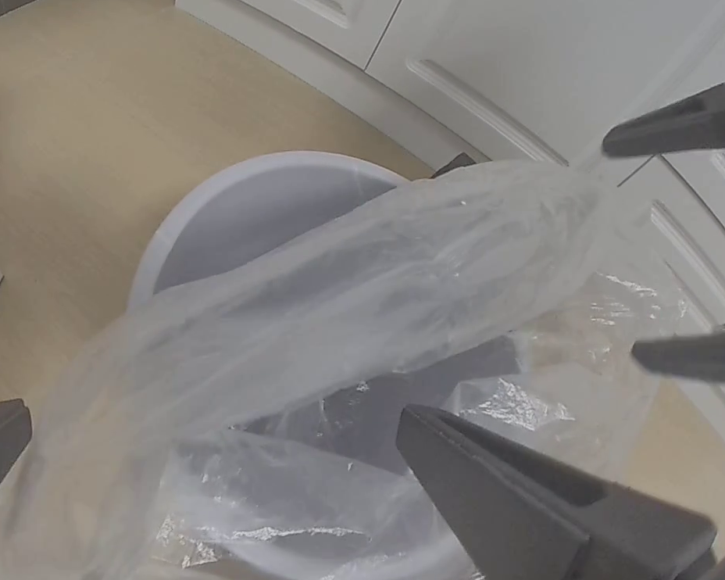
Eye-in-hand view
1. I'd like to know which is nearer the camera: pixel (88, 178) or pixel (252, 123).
Pixel (88, 178).
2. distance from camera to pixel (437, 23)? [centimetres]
49.0 cm.
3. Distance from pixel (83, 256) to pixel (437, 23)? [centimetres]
54.1 cm.
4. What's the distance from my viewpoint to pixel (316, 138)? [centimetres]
59.6 cm.
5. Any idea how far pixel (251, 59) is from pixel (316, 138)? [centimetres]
20.6 cm.
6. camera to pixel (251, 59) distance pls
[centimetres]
61.4 cm.
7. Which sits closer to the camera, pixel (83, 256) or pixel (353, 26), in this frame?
Pixel (83, 256).
